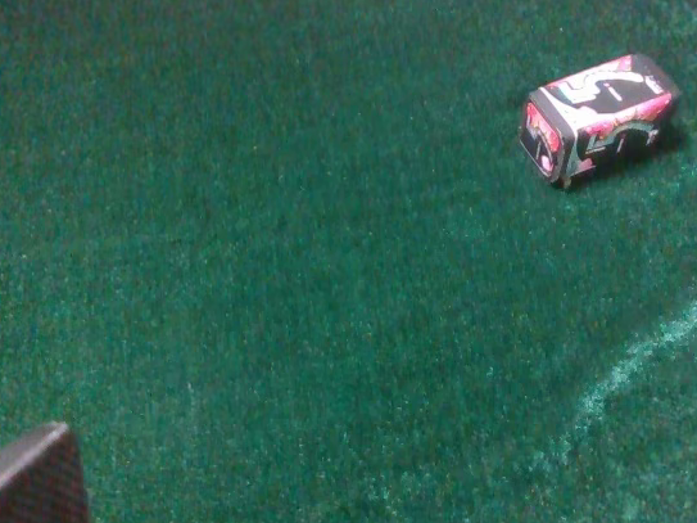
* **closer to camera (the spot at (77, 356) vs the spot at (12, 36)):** the spot at (77, 356)
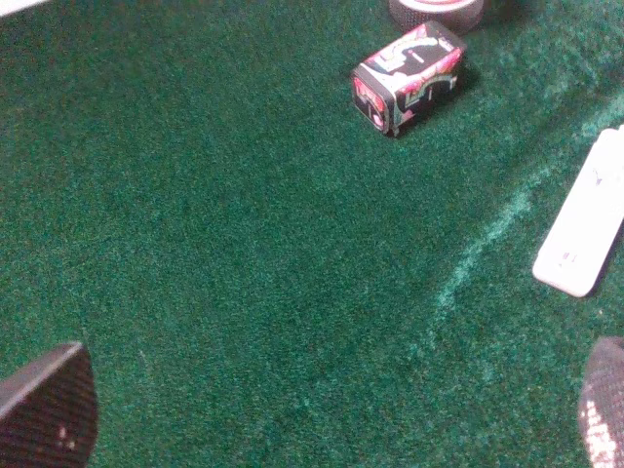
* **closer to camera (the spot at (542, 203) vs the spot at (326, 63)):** the spot at (542, 203)
